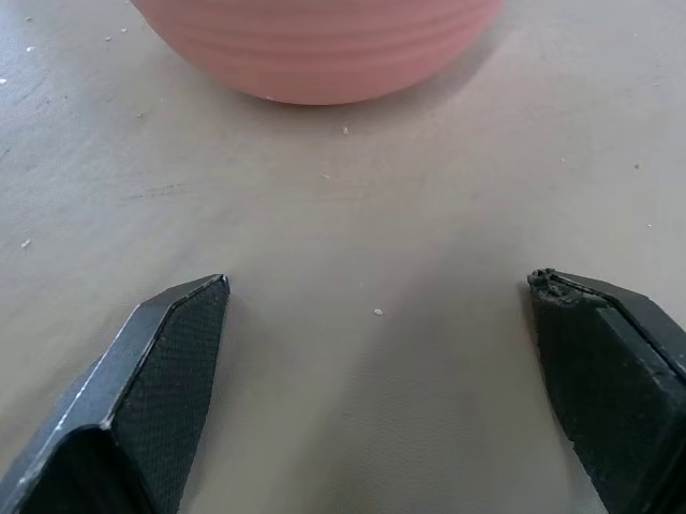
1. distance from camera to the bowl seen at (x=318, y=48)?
Around 10.2 cm.
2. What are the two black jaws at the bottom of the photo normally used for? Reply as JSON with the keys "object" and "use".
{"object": "gripper jaws", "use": "grasping and holding objects"}
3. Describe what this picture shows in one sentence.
Two black gripper fingers are open over a pale grey-beige surface dotted with small crumbs, with the lower part of a rounded pink object at the top.
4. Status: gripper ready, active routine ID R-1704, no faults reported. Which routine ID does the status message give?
R-1704
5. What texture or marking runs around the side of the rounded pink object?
Horizontal ridges
